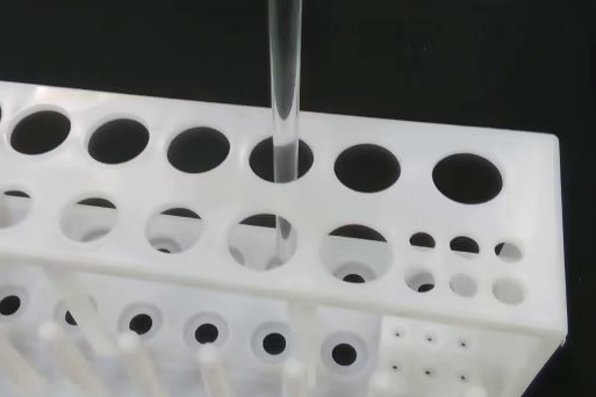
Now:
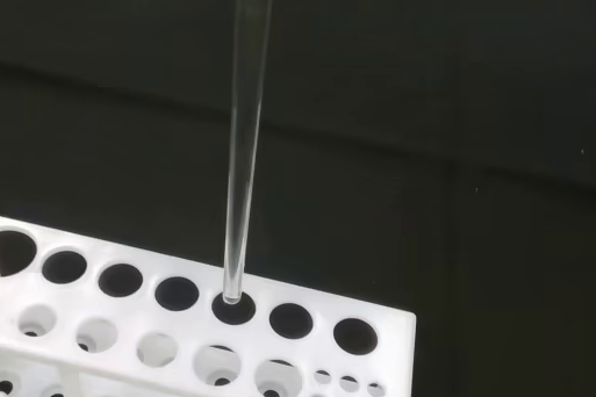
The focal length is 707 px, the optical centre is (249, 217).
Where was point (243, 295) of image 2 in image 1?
[294, 142]
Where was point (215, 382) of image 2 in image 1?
[265, 266]
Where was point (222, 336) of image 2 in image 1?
[268, 200]
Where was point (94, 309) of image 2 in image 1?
[84, 183]
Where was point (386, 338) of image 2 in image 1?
[515, 175]
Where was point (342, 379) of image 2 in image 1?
[453, 241]
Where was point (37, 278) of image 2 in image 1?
[4, 151]
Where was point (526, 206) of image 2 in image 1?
out of view
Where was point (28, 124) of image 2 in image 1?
out of view
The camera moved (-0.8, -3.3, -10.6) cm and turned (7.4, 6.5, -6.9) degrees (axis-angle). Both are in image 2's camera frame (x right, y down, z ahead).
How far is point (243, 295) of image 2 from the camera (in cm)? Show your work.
In image 1: (294, 142)
Lens distortion: small
Without the rotation = (294, 142) rotated by (-7.4, -6.5, 6.9) degrees = (217, 235)
Parallax in y = 235 - 295 = -60 px
Pixels from centre = 235 - 217 = 18 px
Depth = (focal length * move down - pixels from centre * move ahead) / parallax = (707 * (-3.3) - 18 * (-10.6)) / (-60) = (-2333.1 - (-190.8)) / (-60) = -2142.3 / (-60) = 35.7 cm
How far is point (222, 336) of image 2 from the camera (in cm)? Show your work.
In image 1: (268, 200)
Lens distortion: small
Without the rotation = (268, 200) rotated by (-7.4, -6.5, 6.9) degrees = (184, 289)
Parallax in y = 289 - 336 = -47 px
Pixels from centre = 289 - 217 = 72 px
Depth = (focal length * move down - pixels from centre * move ahead) / parallax = (707 * (-3.3) - 72 * (-10.6)) / (-47) = (-2333.1 - (-763.2)) / (-47) = -1569.9 / (-47) = 33.4 cm
